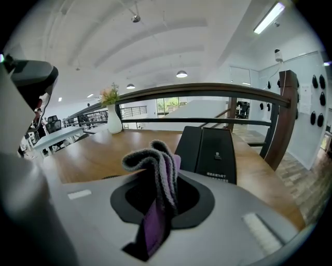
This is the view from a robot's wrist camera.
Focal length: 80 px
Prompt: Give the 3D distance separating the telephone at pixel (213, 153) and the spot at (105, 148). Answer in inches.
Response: 20 inches

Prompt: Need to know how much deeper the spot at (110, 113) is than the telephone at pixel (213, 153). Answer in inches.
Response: 17 inches

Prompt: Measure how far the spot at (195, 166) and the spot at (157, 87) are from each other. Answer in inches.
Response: 27 inches

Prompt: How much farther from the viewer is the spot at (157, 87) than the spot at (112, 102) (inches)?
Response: 4 inches

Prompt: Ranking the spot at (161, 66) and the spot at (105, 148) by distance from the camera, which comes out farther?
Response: the spot at (161, 66)

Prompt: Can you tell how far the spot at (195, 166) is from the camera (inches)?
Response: 6 inches

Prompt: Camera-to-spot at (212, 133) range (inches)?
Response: 8 inches

